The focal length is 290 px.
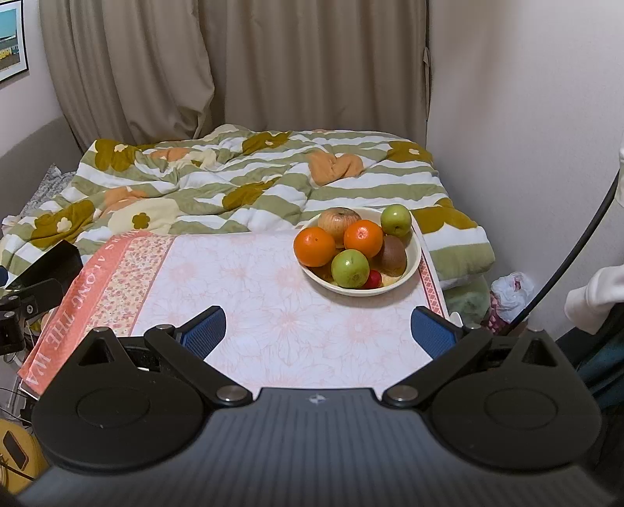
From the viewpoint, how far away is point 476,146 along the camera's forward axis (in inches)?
37.26

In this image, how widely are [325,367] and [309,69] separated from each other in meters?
1.428

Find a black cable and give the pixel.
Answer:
(577,250)

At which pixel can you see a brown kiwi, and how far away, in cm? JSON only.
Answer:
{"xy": [393, 250], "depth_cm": 43.6}

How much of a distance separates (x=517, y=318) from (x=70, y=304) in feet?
3.073

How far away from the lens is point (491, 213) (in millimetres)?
907

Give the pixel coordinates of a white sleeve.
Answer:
[597,293]

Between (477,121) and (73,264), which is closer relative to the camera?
(73,264)

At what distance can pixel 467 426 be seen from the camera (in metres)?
0.042

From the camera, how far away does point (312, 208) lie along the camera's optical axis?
936 mm

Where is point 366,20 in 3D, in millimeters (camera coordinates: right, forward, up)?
(258, 1139, 1099)

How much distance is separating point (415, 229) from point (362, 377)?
308mm

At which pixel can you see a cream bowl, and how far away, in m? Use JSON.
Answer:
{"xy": [413, 269], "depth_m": 0.411}

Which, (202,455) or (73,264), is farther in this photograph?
(73,264)

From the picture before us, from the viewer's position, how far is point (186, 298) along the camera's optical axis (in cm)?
42.9

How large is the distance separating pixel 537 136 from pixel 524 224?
0.271 m

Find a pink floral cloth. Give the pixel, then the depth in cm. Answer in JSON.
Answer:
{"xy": [254, 304], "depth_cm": 42.1}

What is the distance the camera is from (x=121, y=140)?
1.401 metres

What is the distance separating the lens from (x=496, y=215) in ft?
2.860

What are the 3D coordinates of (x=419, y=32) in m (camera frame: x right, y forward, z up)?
(0.517, 1.102, 1.027)

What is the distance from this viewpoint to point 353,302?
41.7 centimetres

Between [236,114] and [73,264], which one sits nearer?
[73,264]

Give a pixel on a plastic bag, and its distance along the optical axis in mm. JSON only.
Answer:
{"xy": [509, 291], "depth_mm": 720}
